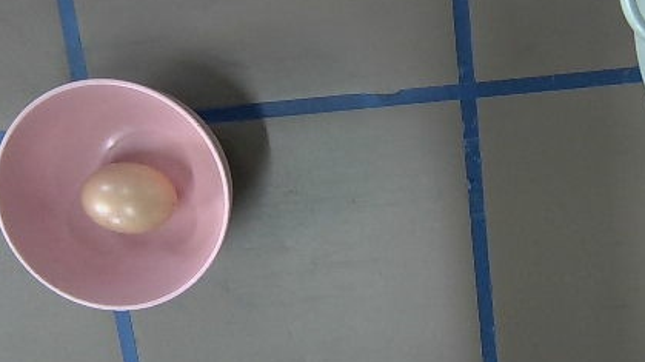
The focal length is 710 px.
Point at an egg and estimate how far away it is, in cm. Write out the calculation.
Position in the image: (126, 197)
Edges: (85, 183), (172, 212)
Apparent size = sqrt((172 - 85)^2 + (212 - 183)^2) = 92 px
Physical size ≈ 5.3 cm
Depth = focal length * physical size / apparent size = 710 * 5.3 / 92 = 40.9 cm
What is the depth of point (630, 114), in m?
0.45
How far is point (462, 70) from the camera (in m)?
0.44
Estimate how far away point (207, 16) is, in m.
0.44
